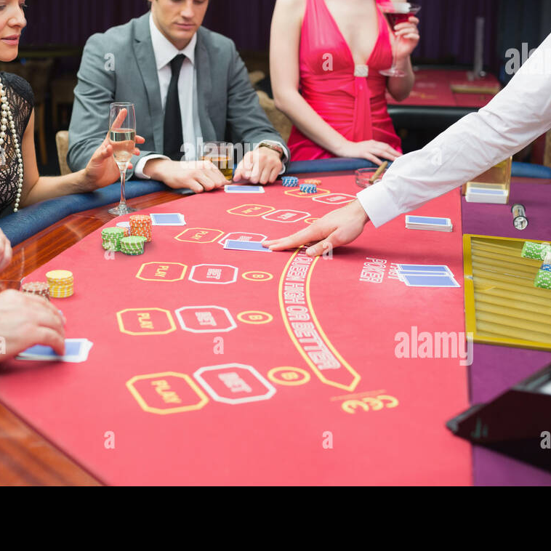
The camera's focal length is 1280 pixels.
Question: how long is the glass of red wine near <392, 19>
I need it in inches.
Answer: Approximately 7.7 inches.

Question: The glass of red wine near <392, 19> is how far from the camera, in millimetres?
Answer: 3384 millimetres, roughly.

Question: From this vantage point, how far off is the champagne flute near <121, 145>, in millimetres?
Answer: The camera is 2626 millimetres from the champagne flute near <121, 145>.

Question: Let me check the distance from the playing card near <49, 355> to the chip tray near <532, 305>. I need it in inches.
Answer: Roughly 30.8 inches in a straight line.

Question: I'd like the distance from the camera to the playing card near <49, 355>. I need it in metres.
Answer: Depth: 1.873 metres.

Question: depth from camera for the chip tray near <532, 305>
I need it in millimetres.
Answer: Approximately 2067 millimetres.

